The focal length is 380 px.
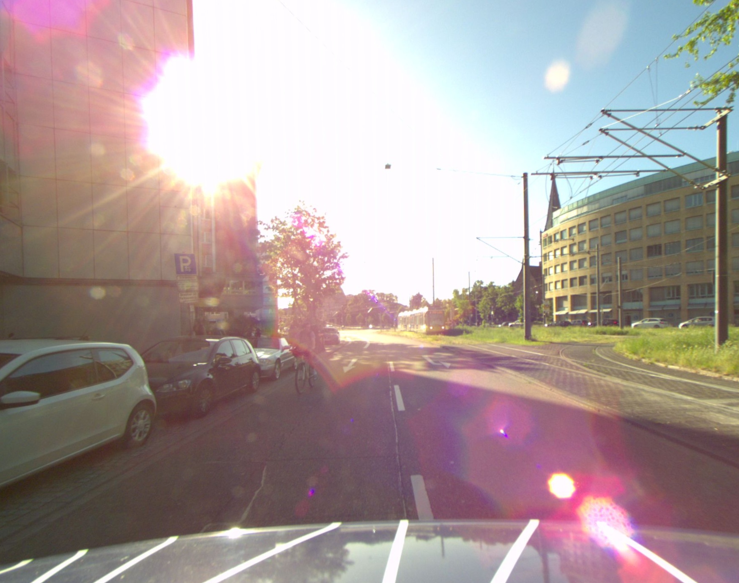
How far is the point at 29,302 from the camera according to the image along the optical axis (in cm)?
1597

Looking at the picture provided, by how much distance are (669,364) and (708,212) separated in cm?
6371

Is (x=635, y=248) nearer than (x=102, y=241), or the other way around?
(x=102, y=241)

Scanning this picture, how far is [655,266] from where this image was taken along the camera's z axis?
60805mm

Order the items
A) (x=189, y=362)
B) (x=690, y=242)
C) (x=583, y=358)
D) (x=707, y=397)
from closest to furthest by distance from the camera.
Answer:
(x=707, y=397), (x=189, y=362), (x=583, y=358), (x=690, y=242)

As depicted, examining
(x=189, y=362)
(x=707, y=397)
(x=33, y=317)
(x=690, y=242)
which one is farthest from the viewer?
(x=690, y=242)

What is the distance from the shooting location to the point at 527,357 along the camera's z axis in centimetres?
1545

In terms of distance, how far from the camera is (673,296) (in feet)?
192

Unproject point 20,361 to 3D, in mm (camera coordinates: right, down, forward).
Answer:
(-3575, 757, 4307)

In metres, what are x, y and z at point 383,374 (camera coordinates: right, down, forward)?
(0.56, 2.83, 12.81)

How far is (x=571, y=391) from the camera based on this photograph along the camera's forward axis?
786 centimetres

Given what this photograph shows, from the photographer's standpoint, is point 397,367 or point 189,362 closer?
point 189,362

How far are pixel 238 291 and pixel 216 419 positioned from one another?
1710 inches

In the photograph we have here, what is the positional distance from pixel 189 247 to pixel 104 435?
14.4m

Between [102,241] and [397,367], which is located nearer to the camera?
[397,367]

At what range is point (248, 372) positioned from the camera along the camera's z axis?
9.36 m

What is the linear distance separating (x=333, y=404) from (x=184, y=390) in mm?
2934

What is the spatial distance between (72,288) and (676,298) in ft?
245

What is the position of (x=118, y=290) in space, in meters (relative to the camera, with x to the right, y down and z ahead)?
(-10.09, 0.05, 16.85)

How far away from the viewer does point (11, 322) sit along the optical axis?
1576 cm

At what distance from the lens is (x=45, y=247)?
16.5 meters

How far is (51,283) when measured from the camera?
16.5 meters

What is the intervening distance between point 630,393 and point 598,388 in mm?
729
